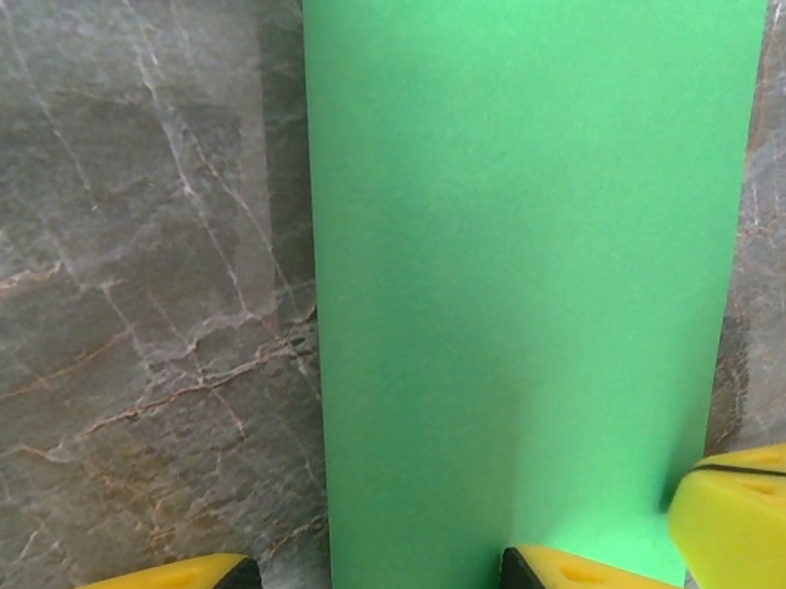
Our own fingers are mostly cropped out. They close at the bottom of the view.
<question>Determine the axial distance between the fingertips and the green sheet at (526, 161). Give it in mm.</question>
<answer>roughly 22mm</answer>
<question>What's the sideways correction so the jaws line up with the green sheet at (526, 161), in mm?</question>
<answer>22mm to the right</answer>
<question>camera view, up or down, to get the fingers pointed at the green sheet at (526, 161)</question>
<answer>up</answer>
